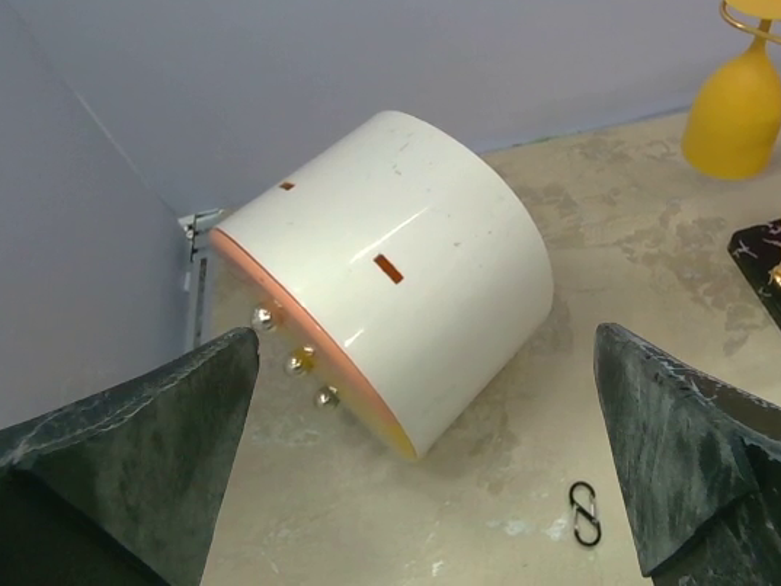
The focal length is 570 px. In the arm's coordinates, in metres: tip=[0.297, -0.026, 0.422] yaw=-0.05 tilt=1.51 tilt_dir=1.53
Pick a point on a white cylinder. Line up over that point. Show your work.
White cylinder: at (400, 258)
Going straight down, the gripper lands at: (498, 580)
Offset right in the picture ~ -0.044 m
Offset up in the picture ~ 0.151 m
Picture right, in the arm's axes = (cos(yaw), sin(yaw)) = (cos(-0.05), sin(-0.05)) = (0.999, -0.050)
Picture up, in the arm's axes = (-sin(yaw), cos(yaw)) = (0.050, 0.999)
Move = offset right * picture right + offset up * picture up = -0.044 * (0.999, -0.050) + 0.151 * (0.050, 0.999) = (-0.036, 0.153) m
New position = tip + move = (0.297, -0.026) + (-0.036, 0.153) = (0.261, 0.127) m
Length of the move = sqrt((-0.036)**2 + 0.153**2) = 0.157 m
Lined up before the move (within 0.02 m)? 0.157 >= 0.02, so no
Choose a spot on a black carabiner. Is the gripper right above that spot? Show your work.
Black carabiner: at (582, 512)
Going straight down, the gripper lands at: (498, 580)
Offset right in the picture ~ 0.075 m
Offset up in the picture ~ 0.049 m
Picture right, in the arm's axes = (cos(yaw), sin(yaw)) = (cos(-0.05), sin(-0.05)) = (0.999, -0.050)
Picture up, in the arm's axes = (-sin(yaw), cos(yaw)) = (0.050, 0.999)
Move = offset right * picture right + offset up * picture up = 0.075 * (0.999, -0.050) + 0.049 * (0.050, 0.999) = (0.077, 0.045) m
New position = tip + move = (0.297, -0.026) + (0.077, 0.045) = (0.374, 0.019) m
Length of the move = sqrt(0.077**2 + 0.045**2) = 0.089 m
Lined up (within 0.02 m)? 0.089 >= 0.02, so no
